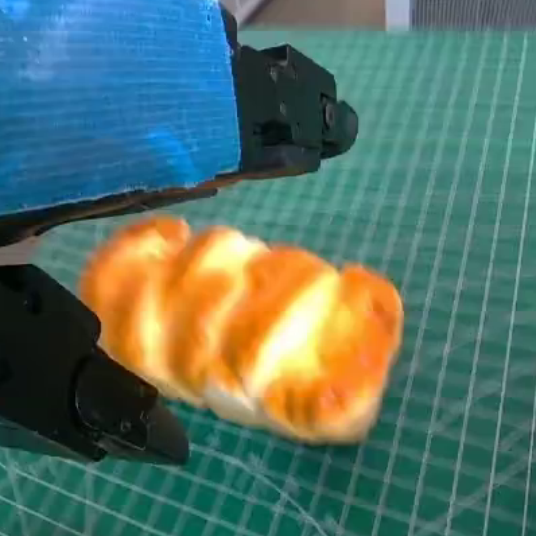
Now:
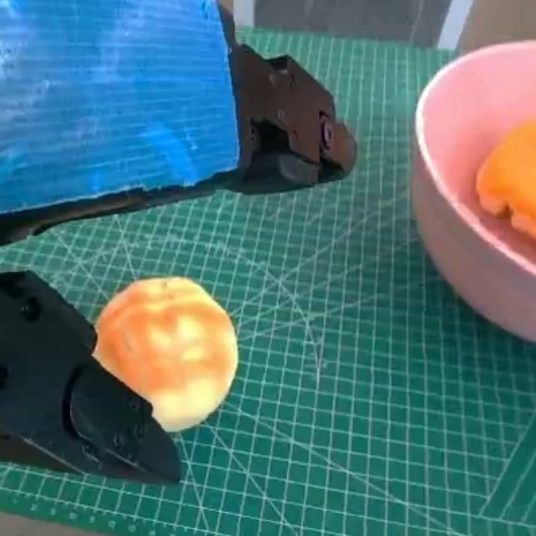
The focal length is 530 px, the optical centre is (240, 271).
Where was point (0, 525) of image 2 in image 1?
out of view
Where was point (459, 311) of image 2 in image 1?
out of view
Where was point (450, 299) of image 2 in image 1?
out of view
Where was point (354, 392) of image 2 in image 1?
out of view
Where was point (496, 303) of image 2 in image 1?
out of view
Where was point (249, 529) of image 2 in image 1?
out of view
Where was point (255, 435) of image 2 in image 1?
out of view
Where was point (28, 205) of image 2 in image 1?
on the gripper
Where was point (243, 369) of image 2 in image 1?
out of view
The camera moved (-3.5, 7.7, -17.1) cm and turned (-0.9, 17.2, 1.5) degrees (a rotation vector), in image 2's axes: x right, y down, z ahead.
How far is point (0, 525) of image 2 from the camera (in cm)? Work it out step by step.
Same point in image 1: out of view, so can't triangulate
Depth ~ 81.5 cm
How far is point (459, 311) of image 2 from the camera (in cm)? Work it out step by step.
Same point in image 1: out of view, so can't triangulate
Depth ~ 31.2 cm
